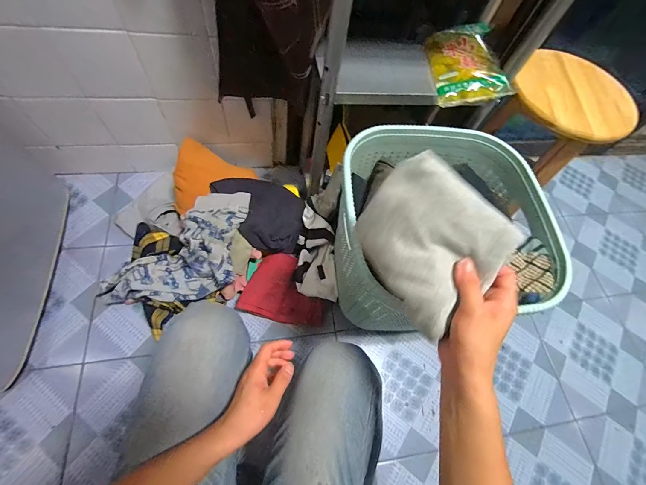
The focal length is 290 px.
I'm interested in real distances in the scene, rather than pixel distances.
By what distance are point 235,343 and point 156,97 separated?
2.079ft

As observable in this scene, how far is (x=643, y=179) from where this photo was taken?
114.3 centimetres

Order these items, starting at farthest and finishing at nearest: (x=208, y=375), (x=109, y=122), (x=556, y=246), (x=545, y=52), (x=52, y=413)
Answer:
(x=109, y=122) > (x=545, y=52) > (x=52, y=413) > (x=556, y=246) > (x=208, y=375)

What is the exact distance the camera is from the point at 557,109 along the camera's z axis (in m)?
0.604

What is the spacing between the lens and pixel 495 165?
688 mm

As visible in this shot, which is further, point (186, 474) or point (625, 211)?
point (625, 211)

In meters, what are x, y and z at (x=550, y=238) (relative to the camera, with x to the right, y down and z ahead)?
(0.434, -0.009, 0.561)

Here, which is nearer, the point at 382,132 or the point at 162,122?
the point at 382,132

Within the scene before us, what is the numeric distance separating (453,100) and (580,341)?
782mm

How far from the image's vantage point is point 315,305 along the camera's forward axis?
30.30 inches

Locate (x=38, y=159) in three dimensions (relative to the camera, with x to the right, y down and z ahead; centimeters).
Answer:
(-75.7, -22.2, 78.3)

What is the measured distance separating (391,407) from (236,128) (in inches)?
33.00

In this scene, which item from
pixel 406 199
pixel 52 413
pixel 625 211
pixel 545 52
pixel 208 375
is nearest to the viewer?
pixel 406 199

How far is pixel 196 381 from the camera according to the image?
0.382 meters

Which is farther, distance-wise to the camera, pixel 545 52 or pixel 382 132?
pixel 545 52

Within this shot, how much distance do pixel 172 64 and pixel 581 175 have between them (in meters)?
1.435

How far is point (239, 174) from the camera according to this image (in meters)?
0.870

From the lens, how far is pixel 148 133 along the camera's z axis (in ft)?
2.676

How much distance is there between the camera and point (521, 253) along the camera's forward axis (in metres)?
0.570

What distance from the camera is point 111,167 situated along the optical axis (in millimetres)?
874

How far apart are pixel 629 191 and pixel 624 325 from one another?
56.1 centimetres

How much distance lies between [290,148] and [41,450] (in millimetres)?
926

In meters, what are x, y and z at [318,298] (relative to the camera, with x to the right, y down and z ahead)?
(-0.011, 0.147, 0.774)
